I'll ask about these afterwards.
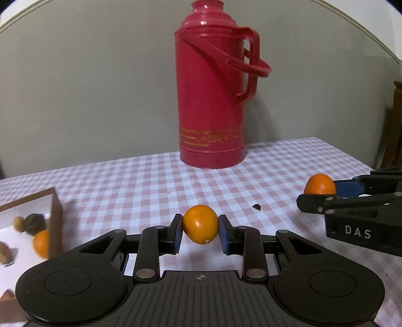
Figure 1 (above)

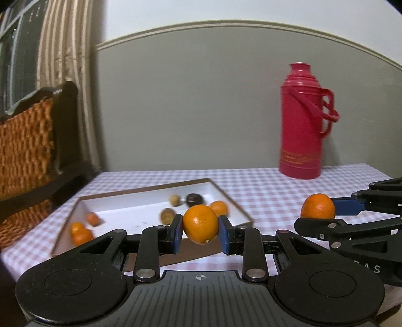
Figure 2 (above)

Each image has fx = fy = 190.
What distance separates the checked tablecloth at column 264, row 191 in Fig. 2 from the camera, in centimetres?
about 48.3 cm
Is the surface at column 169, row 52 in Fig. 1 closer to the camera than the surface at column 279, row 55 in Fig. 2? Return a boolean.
true
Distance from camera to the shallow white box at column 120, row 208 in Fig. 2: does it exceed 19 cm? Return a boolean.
true
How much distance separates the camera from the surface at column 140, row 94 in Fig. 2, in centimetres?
about 64.2 cm
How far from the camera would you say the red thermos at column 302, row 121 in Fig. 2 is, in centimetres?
about 48.2 cm
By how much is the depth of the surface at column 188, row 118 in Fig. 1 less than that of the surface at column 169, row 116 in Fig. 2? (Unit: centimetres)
29.7 cm
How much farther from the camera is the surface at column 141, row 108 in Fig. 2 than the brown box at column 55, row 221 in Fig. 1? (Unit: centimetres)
45.7 cm
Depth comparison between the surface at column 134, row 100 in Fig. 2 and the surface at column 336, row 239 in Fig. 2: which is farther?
the surface at column 134, row 100 in Fig. 2
